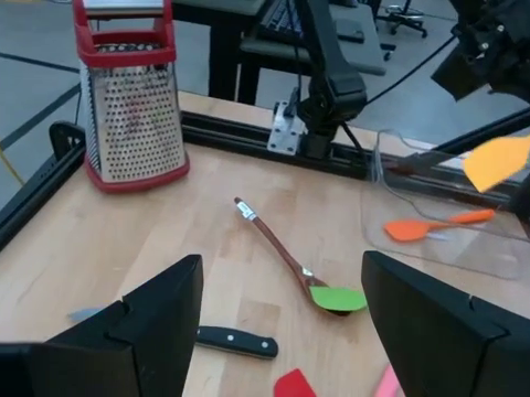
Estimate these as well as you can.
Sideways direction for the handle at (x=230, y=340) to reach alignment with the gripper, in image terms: right.
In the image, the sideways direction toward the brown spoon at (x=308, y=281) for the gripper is right.
